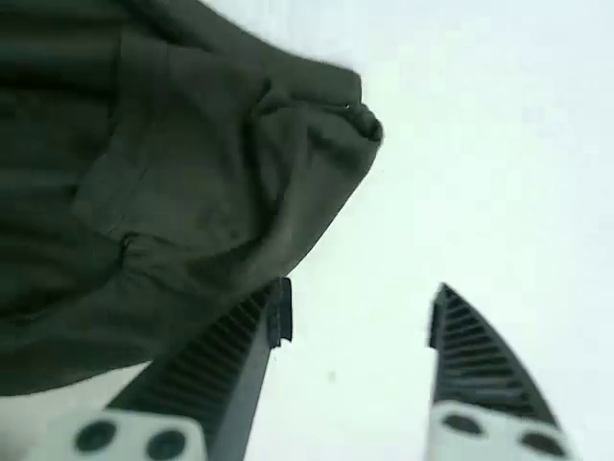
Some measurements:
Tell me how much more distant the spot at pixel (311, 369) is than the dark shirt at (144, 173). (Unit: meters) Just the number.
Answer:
0.038
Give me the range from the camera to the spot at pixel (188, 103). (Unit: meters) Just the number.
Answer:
0.192
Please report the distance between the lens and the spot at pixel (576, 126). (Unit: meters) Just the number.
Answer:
0.205
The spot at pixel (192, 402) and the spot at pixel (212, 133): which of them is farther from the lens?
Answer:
spot at pixel (212, 133)
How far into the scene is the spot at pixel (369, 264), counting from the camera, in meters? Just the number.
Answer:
0.220
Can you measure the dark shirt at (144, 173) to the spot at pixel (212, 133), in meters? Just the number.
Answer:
0.037
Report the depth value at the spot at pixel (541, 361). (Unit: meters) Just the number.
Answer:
0.242
